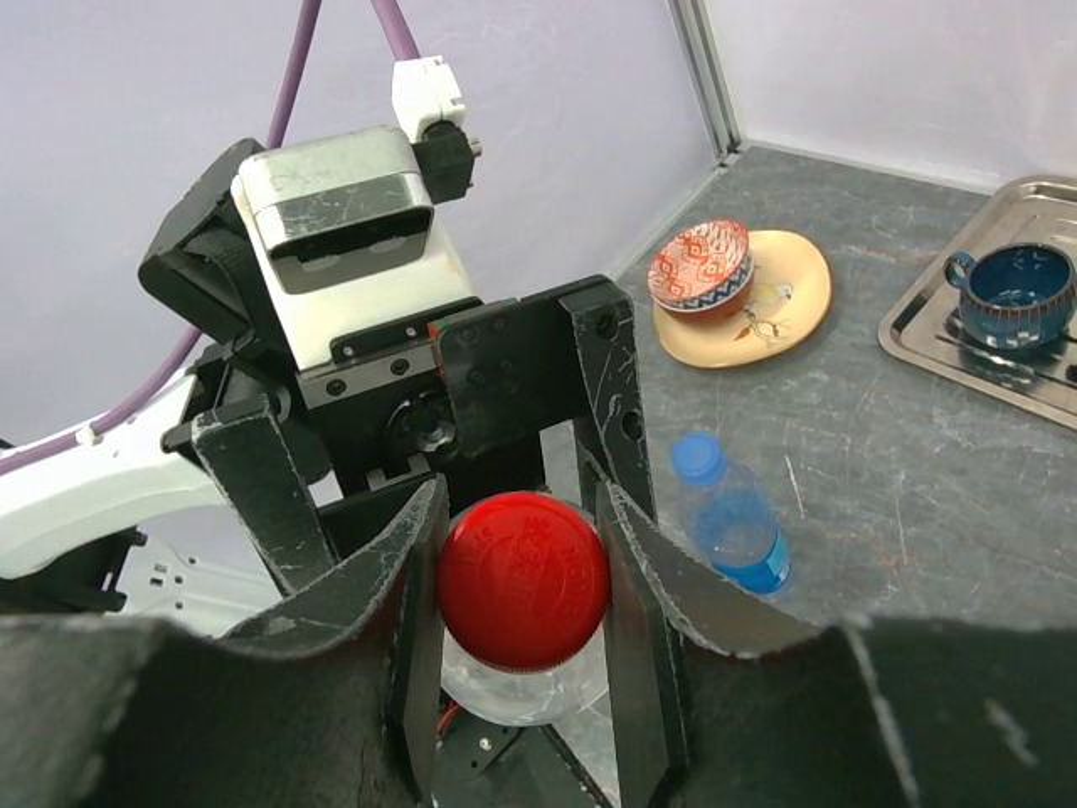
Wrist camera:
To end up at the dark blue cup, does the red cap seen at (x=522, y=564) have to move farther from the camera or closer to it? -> farther
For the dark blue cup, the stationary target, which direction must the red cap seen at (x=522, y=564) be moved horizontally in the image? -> right
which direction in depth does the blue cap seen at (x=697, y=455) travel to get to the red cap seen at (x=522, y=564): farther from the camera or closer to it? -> closer
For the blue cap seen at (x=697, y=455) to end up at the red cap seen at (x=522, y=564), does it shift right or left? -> left
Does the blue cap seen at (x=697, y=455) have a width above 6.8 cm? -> No.
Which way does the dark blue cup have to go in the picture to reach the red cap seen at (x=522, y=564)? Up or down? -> down
